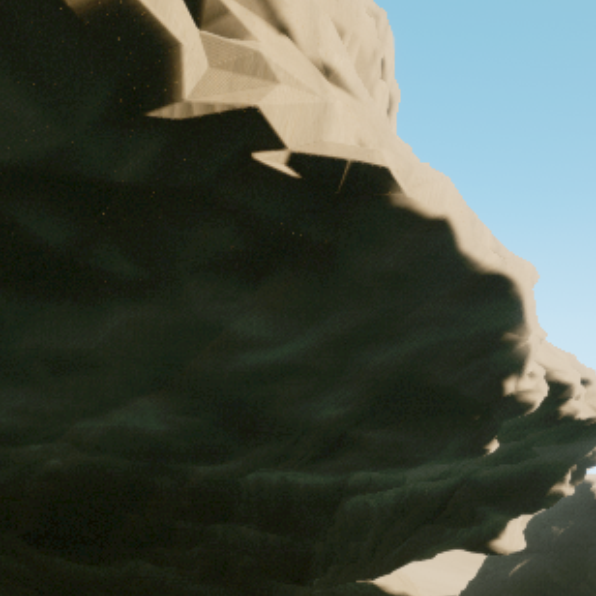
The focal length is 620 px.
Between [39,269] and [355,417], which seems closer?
[39,269]

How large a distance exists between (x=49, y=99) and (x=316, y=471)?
8.45m

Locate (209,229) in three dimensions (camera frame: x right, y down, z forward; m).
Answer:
(-0.75, -0.55, 5.34)

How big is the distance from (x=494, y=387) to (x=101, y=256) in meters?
6.85

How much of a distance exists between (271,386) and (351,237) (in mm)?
3097

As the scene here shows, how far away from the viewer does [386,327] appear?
297 inches

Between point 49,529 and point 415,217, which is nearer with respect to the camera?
point 415,217

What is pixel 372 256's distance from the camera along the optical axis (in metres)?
6.16

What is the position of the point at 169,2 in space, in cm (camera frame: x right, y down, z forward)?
(-88, -198, 444)

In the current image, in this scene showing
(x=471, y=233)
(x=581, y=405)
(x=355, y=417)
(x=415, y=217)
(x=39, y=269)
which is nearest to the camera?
(x=39, y=269)

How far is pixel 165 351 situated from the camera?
689 centimetres

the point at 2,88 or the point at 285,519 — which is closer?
the point at 2,88

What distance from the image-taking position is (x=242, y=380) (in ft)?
25.3

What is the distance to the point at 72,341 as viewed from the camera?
6.46m

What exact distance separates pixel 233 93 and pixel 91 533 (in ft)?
29.9

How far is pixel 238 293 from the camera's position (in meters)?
5.90

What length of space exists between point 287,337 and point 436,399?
3.58m

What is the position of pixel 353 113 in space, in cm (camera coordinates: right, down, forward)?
(50, -167, 594)

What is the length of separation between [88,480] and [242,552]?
3.97 meters

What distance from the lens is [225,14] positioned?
17.6 ft

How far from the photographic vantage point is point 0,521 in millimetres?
10703

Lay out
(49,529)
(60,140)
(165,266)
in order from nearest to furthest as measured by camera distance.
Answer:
(60,140)
(165,266)
(49,529)

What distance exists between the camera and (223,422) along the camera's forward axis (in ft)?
27.6
